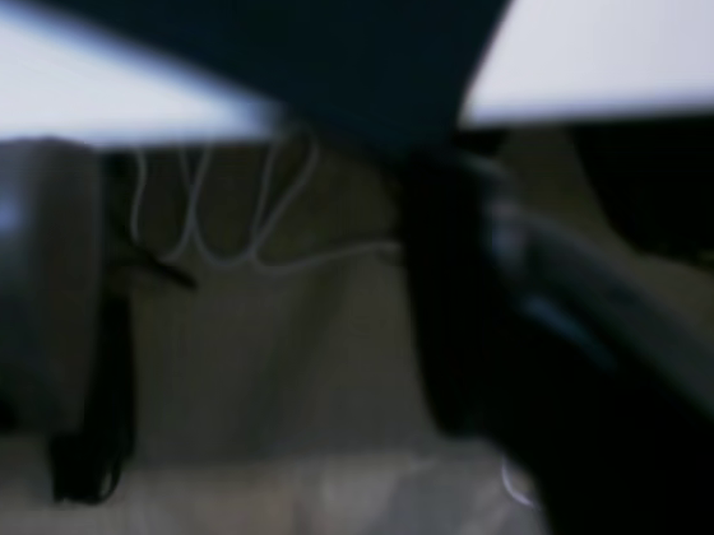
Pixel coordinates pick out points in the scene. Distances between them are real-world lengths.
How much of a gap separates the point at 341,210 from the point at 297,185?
0.07 m

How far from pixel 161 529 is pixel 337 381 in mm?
331

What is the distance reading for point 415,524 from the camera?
1.07m

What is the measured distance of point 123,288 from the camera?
0.88 metres

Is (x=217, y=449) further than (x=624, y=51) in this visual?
Yes

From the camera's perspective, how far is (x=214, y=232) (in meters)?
0.89

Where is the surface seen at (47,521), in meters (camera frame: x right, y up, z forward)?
(-0.434, -0.358, 0.941)

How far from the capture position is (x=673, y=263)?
1040 mm

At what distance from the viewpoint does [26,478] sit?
91.8 cm

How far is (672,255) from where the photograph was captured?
1.02 m

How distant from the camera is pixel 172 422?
94.6 cm

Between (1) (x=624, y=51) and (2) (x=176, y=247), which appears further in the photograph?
(2) (x=176, y=247)

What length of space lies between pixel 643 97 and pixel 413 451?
0.91 metres

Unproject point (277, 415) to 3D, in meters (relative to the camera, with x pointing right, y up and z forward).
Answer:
(-0.115, -0.206, 0.978)

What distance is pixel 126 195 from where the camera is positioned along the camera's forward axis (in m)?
0.85

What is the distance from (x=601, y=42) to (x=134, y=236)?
30.35 inches

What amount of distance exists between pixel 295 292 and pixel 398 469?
311mm

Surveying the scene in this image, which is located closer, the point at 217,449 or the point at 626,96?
the point at 626,96

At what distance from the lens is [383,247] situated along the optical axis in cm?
94.6

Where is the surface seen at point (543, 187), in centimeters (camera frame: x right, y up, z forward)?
(24.1, 10.7, 97.3)

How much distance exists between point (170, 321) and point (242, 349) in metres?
0.11
